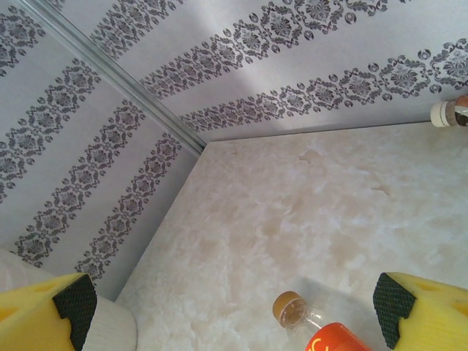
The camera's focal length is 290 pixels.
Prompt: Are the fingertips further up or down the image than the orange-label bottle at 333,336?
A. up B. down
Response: A

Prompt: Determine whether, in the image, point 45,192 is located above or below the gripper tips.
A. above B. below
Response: A

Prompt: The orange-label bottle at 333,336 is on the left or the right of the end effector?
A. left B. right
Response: B

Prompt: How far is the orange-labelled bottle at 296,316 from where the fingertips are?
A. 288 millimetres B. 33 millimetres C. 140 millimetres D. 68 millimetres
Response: A

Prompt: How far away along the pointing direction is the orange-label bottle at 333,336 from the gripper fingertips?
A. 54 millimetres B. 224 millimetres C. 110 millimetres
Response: C

